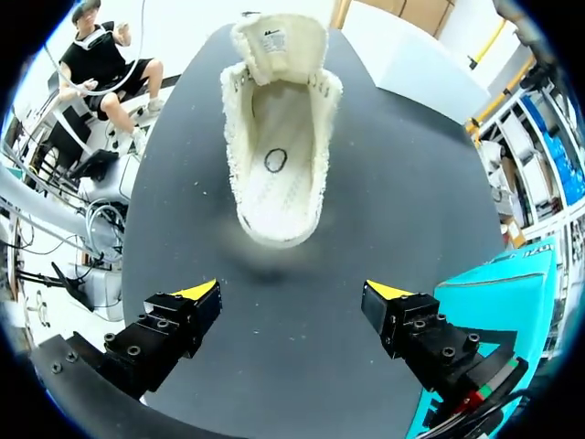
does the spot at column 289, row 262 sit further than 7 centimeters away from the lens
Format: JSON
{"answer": true}
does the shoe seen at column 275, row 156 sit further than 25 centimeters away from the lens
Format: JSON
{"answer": false}
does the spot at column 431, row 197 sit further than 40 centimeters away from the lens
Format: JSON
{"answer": false}
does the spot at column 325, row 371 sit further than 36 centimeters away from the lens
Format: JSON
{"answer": false}
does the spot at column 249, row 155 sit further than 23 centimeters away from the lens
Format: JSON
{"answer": false}
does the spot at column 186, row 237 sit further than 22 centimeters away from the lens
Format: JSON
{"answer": false}
